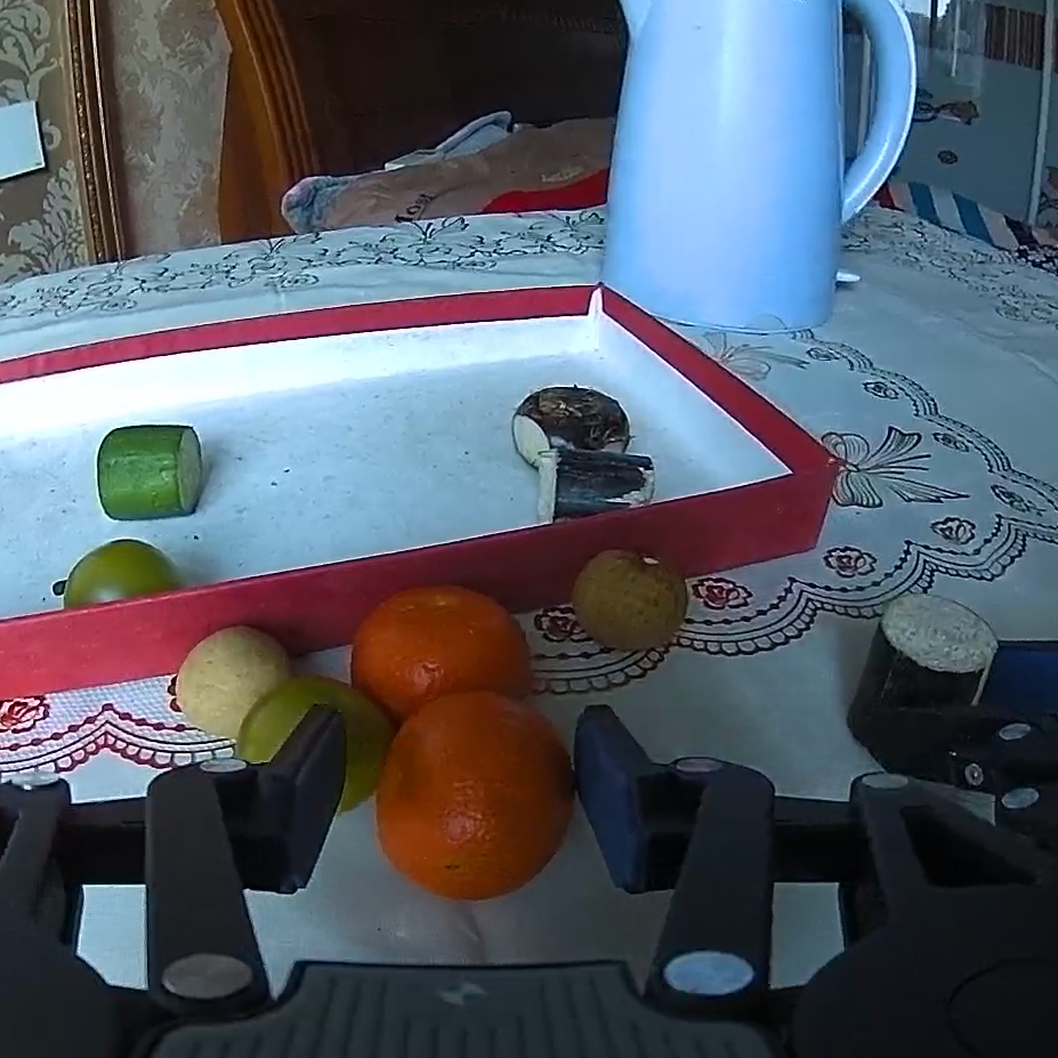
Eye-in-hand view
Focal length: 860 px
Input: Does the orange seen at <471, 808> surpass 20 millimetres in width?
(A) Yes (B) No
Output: (A) Yes
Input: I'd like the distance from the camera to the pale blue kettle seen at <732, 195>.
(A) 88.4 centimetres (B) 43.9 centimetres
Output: (B) 43.9 centimetres
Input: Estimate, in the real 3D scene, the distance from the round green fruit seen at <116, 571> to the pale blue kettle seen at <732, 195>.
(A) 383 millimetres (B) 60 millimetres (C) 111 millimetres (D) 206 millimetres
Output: (A) 383 millimetres
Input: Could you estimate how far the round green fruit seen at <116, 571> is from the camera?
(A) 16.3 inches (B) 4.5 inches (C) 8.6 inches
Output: (C) 8.6 inches
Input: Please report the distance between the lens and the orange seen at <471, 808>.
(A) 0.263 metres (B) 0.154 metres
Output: (B) 0.154 metres
